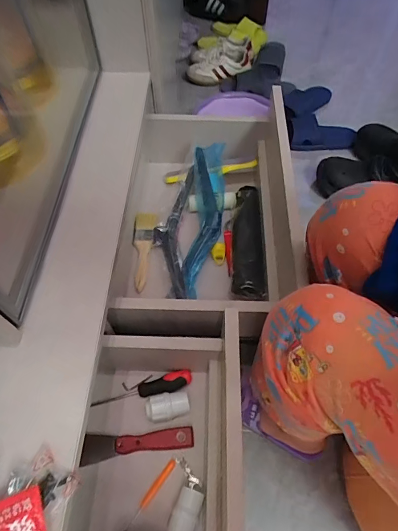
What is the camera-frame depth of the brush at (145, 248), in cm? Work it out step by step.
Opposite edges: (154, 213), (137, 293)
True size parallel to the image plane ~ 16.4 cm
Size in the image = sqrt((154 - 137)**2 + (293 - 213)**2) = 82 px
Focal length ~ 360 px
Distance from the camera = focal length * true size / size in the image = 360 * 16.4 / 82 = 72.0 cm
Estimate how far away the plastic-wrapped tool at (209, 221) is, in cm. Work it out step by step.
Opposite edges: (223, 145), (170, 281)
True size parallel to the image plane ~ 29.0 cm
Size in the image = sqrt((223 - 170)**2 + (281 - 145)**2) = 146 px
Distance from the camera = focal length * true size / size in the image = 360 * 29.0 / 146 = 71.5 cm
